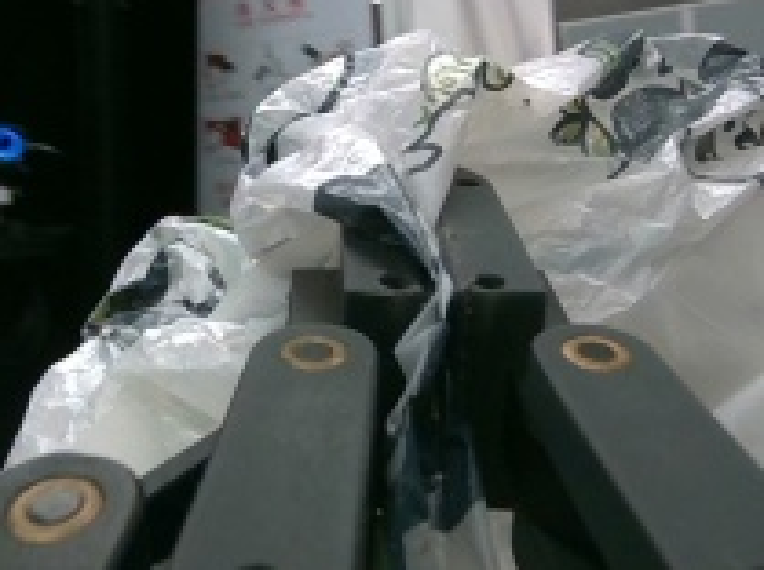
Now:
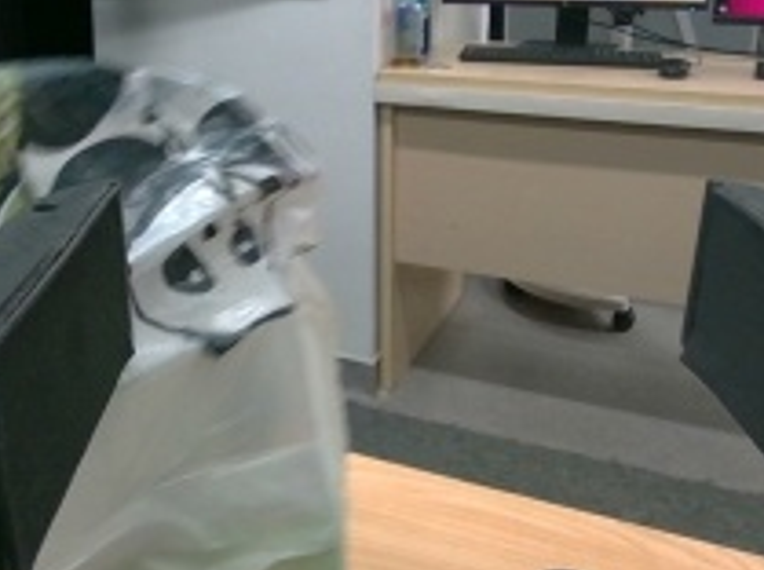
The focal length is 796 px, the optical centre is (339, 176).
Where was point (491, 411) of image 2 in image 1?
out of view
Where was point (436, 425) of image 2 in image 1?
out of view
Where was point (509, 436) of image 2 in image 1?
out of view
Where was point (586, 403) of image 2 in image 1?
out of view
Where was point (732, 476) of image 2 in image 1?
out of view
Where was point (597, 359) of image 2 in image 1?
out of view
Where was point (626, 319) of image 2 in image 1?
out of view
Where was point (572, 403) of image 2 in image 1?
out of view
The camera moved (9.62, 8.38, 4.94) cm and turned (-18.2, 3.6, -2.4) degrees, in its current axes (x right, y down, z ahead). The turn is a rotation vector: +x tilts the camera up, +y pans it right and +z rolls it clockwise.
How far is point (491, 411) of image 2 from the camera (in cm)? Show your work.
Match in image 1: out of view, so can't triangulate
Depth ≈ 169.2 cm
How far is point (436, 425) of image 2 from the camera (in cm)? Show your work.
Match in image 1: out of view, so can't triangulate
Depth ≈ 165.0 cm
